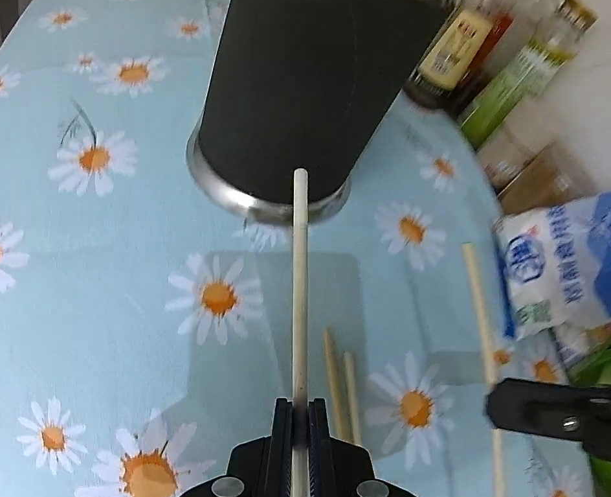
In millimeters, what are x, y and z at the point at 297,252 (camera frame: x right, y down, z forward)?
(-3, 1, 148)

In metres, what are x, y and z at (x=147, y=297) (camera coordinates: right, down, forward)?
(-0.085, 0.024, 0.204)

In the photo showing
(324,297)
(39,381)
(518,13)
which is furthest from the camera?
(518,13)

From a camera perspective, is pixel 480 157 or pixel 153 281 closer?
pixel 153 281

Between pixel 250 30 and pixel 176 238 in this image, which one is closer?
pixel 250 30

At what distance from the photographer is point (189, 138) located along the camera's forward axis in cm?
27.4

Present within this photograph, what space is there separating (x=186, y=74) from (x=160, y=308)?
0.710ft

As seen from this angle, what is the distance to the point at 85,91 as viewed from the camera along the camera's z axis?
272 millimetres

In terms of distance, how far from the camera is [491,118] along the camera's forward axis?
0.359 meters

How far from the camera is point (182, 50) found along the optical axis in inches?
13.15

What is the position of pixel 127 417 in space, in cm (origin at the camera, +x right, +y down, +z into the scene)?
(-8.7, 7.9, 16.7)

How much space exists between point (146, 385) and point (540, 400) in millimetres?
178

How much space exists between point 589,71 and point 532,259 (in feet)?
0.710

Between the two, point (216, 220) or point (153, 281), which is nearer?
point (153, 281)

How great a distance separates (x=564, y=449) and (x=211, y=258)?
299 millimetres

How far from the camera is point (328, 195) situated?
0.268m

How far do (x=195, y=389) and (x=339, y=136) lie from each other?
15.3 centimetres

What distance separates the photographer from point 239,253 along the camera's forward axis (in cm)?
23.6

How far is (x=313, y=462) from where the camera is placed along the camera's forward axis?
86mm

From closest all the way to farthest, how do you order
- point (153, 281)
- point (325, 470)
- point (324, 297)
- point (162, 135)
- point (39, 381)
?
point (325, 470) < point (39, 381) < point (153, 281) < point (324, 297) < point (162, 135)

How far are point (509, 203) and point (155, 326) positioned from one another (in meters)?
0.314

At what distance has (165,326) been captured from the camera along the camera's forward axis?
7.78 inches

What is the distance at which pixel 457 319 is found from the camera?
264 millimetres
